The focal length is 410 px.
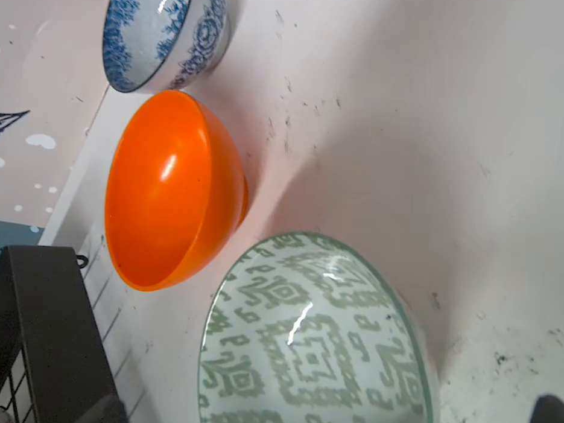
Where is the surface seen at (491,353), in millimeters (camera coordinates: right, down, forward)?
(90, 56, 166)

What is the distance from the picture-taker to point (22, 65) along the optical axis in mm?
448

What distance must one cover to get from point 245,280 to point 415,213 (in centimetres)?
8.9

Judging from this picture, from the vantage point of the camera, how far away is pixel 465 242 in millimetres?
178

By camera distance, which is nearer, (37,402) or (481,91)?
(481,91)

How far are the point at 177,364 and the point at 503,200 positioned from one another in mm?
252

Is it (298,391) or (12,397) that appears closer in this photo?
(298,391)

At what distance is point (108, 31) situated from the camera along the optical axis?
33.2 cm

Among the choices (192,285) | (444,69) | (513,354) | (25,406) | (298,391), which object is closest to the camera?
(513,354)

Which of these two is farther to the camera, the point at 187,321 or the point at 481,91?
the point at 187,321

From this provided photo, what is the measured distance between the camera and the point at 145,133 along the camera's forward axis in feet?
0.934

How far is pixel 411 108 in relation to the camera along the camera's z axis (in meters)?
0.202

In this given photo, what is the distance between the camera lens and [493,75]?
17.4 centimetres

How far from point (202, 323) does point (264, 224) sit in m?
0.087

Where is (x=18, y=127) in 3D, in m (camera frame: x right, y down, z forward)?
(-0.288, -0.089, 0.484)

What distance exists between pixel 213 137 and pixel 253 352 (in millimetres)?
110

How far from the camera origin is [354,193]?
223 millimetres

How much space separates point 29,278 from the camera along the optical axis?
358mm

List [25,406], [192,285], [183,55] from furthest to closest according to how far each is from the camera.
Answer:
1. [25,406]
2. [192,285]
3. [183,55]

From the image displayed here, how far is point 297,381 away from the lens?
22.0 centimetres

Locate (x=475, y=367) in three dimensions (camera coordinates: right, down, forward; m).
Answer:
(0.084, 0.062, 0.171)

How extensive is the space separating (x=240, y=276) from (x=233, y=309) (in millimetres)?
19

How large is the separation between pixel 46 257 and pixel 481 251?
35.7 centimetres
